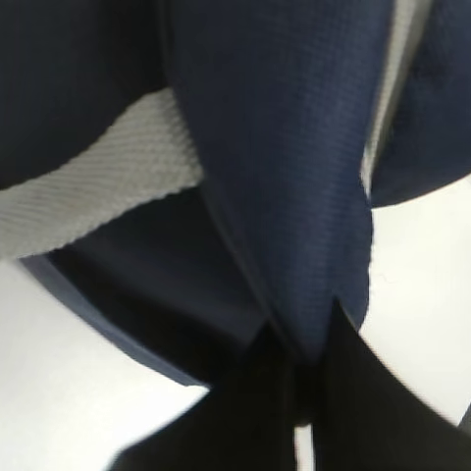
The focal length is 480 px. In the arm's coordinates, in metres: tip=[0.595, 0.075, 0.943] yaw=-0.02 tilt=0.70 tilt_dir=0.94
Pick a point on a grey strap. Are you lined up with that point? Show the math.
Grey strap: at (94, 190)
Spot straight below the gripper: (166, 325)
Gap right in the picture: about -0.053 m
Gap up in the picture: about 0.031 m
Picture right, in the arm's axes = (cos(yaw), sin(yaw)) = (cos(-0.02), sin(-0.02)) = (1.000, -0.020)
Picture up, in the arm's axes = (-sin(yaw), cos(yaw)) = (0.020, 1.000)
Move = gap right * picture right + gap up * picture up = -0.053 * (1.000, -0.020) + 0.031 * (0.020, 1.000) = (-0.052, 0.032) m
New position = tip + move = (0.595, 0.075) + (-0.052, 0.032) = (0.543, 0.107) m
Length of the move = sqrt((-0.052)^2 + 0.032^2) = 0.061 m
Lined up (within 0.02 m)? 0.061 >= 0.02, so no
